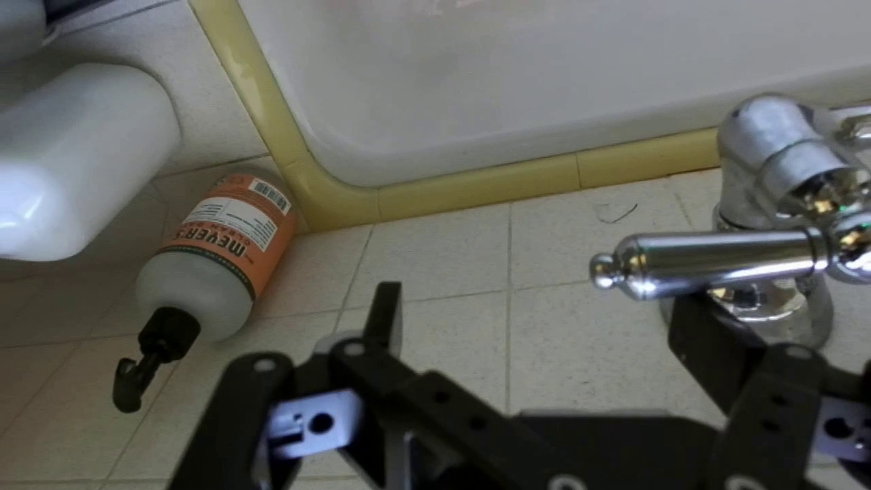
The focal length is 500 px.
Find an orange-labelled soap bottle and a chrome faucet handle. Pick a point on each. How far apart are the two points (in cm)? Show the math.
Orange-labelled soap bottle: at (224, 229), depth ≈ 31.4 cm
Chrome faucet handle: at (708, 265), depth ≈ 13.0 cm
Difference across the image ≈ 20.6 cm
Depth difference = 31.4 - 13.0 = 18.4 cm
Total distance = sqrt(difference across the image^2 + depth difference^2) = sqrt(20.6^2 + 18.4^2) = 27.6 cm
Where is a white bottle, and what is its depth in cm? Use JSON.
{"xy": [82, 160], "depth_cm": 26.9}
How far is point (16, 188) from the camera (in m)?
0.24
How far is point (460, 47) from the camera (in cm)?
43.9
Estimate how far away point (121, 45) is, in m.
0.32
